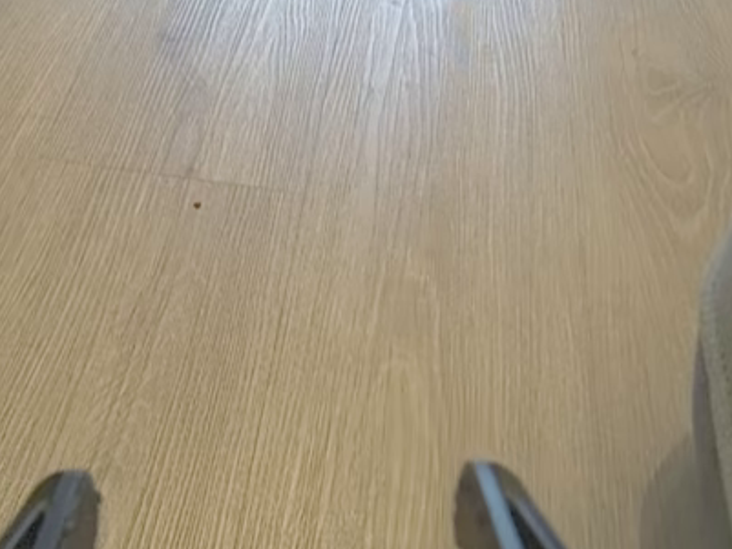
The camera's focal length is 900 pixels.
distance from the surface at 196,289 to the surface at 481,420 - 0.18 m
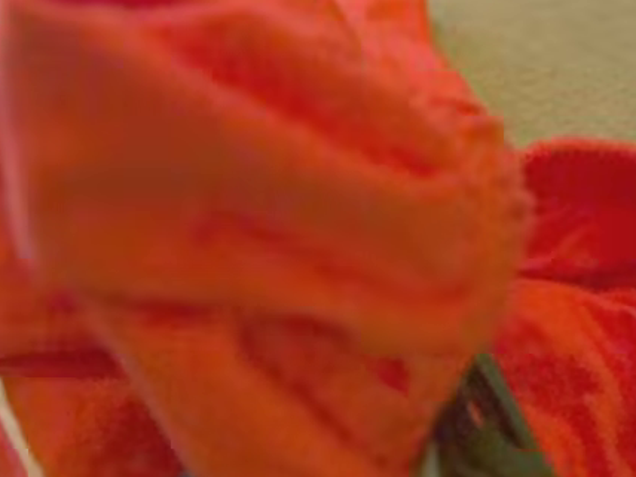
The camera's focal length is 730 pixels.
distance from the surface at 629,73 to the surface at 557,28 - 0.03 m
